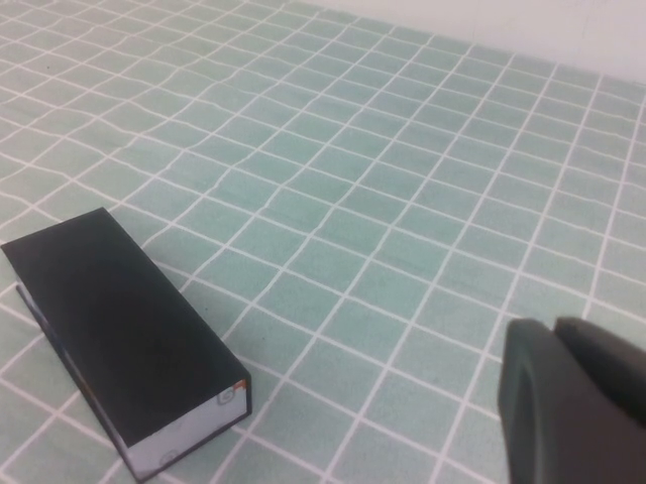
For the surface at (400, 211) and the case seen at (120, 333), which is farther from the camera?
surface at (400, 211)
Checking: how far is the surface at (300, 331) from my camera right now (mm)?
377
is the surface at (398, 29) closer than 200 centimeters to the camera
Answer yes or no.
Yes.
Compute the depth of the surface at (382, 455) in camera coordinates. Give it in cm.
32
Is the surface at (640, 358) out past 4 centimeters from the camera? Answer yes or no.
Yes.
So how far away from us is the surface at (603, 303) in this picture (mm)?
404
